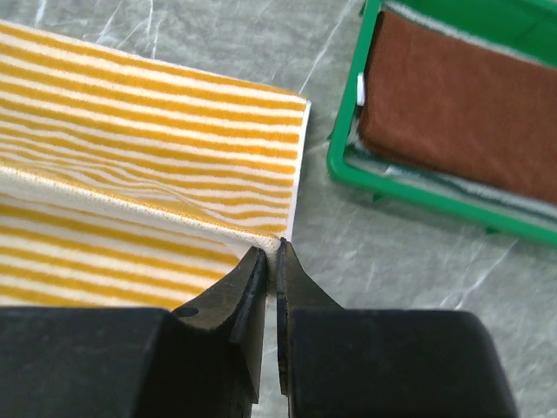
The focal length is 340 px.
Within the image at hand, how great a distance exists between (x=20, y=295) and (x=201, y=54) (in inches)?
10.54

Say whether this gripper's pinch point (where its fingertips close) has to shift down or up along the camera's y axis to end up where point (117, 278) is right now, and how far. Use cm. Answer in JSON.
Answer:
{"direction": "down", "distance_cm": 4.1}

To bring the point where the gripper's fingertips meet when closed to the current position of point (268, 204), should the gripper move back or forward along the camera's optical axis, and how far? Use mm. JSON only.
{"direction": "forward", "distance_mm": 158}

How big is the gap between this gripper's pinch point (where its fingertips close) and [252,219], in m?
0.15

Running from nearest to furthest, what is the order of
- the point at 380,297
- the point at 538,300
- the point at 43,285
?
the point at 43,285 → the point at 380,297 → the point at 538,300

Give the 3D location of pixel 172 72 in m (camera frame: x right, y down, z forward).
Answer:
(-0.107, -0.127, 0.322)

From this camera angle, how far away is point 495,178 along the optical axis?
321 millimetres

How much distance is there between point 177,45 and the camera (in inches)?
13.30

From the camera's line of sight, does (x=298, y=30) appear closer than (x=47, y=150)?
No

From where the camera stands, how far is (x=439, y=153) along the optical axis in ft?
1.02

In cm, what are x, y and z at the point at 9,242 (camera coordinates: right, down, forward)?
(-22.8, 2.9, 27.9)

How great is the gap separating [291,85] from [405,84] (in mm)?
110

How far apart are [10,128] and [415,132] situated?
357 mm

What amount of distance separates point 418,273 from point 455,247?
0.05 meters

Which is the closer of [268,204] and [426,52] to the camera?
[268,204]

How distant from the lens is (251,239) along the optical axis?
0.14m

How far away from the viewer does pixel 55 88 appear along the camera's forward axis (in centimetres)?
30.6

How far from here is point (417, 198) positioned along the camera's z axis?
0.29m

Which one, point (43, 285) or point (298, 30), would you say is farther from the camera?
point (298, 30)

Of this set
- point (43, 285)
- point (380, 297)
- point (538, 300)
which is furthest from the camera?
point (538, 300)

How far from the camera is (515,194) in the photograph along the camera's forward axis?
0.33m

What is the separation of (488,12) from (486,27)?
0.059 feet

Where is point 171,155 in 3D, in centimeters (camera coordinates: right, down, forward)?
(-10.3, -4.7, 30.9)

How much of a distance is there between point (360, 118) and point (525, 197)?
18.5 centimetres

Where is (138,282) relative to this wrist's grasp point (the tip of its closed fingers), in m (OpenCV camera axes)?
(-0.119, 0.045, 0.139)

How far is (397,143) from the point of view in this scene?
29.8 cm

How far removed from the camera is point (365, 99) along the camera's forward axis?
297mm
